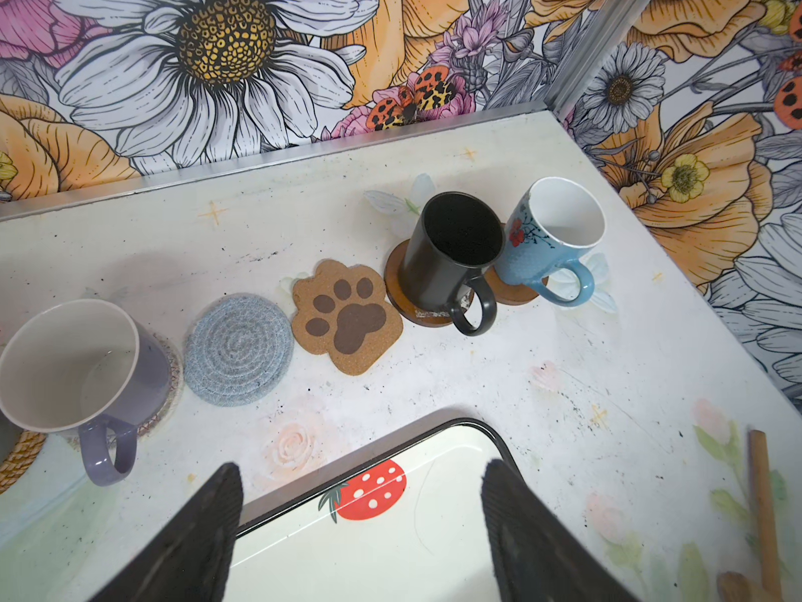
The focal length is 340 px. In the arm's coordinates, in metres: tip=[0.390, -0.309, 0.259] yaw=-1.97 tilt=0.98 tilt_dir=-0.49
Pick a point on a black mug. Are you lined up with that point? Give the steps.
Black mug: pixel (455, 245)
Where the gripper would land if lowered vertically: (325, 491)
Error right in the picture ≈ 0.134 m
Error up in the picture ≈ 0.229 m
Picture right, in the arm's axes = (cos(yaw), sin(yaw)) = (cos(-1.97), sin(-1.97)) = (-0.389, -0.921)
Picture up, in the arm's axes = (-sin(yaw), cos(yaw)) = (0.921, -0.389)
Move = error right · picture right + error up · picture up = 0.134 · (-0.389, -0.921) + 0.229 · (0.921, -0.389) = (0.159, -0.212) m
New position = tip + move = (0.390, -0.309) + (0.159, -0.212) = (0.549, -0.521) m
Length of the move = √(0.159² + (-0.212)²) = 0.265 m
Lined up (within 0.02 m)? 0.265 ≥ 0.02, so no
